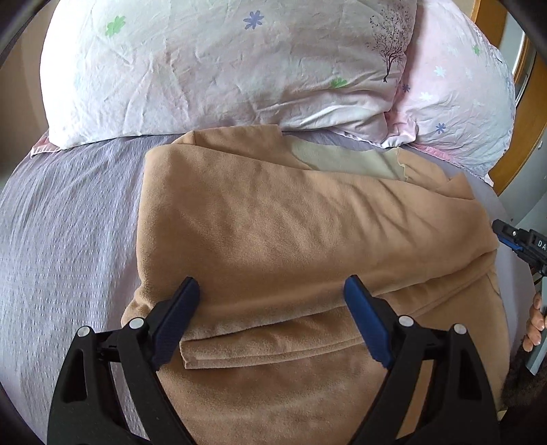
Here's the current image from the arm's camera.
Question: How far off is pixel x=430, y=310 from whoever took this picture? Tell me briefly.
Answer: Maybe 0.130 meters.

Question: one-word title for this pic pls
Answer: Laundry

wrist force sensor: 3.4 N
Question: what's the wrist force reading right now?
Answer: The wrist force sensor reads 3.4 N.

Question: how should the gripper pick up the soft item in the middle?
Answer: Pinch a folded edge and lift gently

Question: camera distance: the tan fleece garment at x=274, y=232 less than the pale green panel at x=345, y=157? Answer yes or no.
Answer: Yes

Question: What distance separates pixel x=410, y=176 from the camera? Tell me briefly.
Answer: Its depth is about 0.230 meters.

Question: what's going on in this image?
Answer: A tan fabric garment lies folded on a light purple sheet in front of white floral pillows, with black gripper fingers at the bottom and part of another gripper at the right edge.

